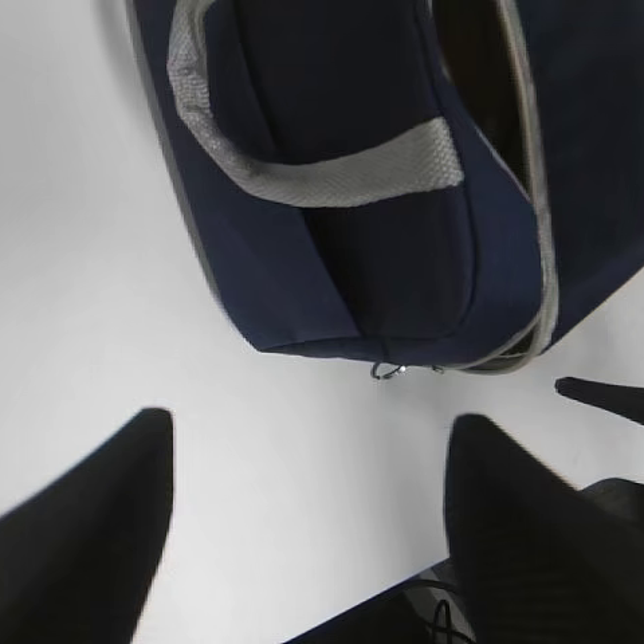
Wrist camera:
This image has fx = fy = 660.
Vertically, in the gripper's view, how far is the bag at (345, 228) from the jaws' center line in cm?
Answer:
up: 1.5 centimeters
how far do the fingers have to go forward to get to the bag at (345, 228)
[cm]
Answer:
11.6 centimeters
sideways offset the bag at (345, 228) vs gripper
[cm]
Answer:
right: 1.1 centimeters
